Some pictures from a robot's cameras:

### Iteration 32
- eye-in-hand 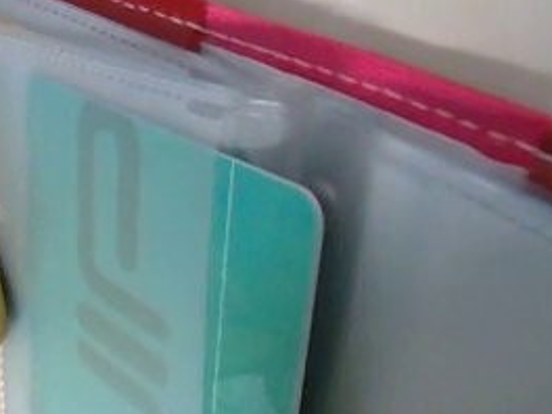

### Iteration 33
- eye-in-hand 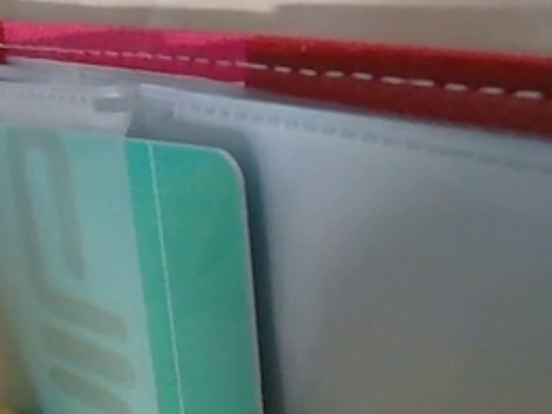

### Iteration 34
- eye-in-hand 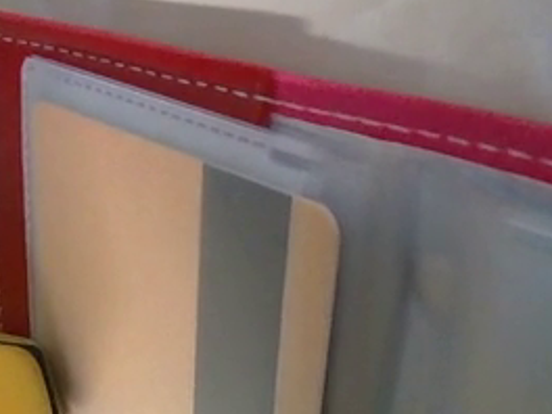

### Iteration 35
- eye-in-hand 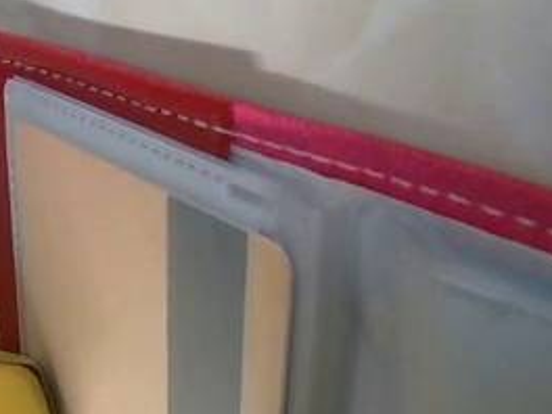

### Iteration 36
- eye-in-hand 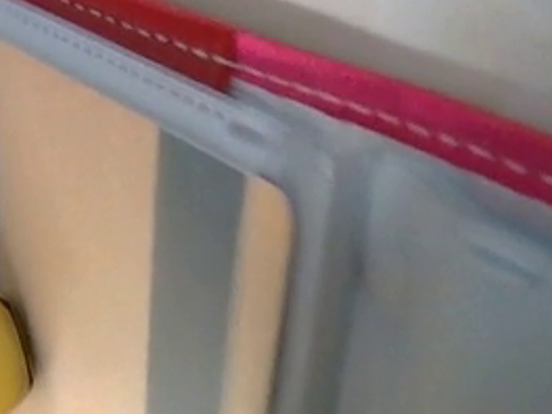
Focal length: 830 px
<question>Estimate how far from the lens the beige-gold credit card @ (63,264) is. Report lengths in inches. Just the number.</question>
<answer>4.4</answer>
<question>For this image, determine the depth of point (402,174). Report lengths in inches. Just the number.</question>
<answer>2.8</answer>
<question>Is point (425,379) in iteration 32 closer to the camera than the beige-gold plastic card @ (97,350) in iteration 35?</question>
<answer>yes</answer>
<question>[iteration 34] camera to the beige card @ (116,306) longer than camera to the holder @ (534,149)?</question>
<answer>yes</answer>
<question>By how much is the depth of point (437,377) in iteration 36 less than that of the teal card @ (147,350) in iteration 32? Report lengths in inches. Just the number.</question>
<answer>1.0</answer>
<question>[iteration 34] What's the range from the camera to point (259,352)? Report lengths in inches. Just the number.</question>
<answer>3.5</answer>
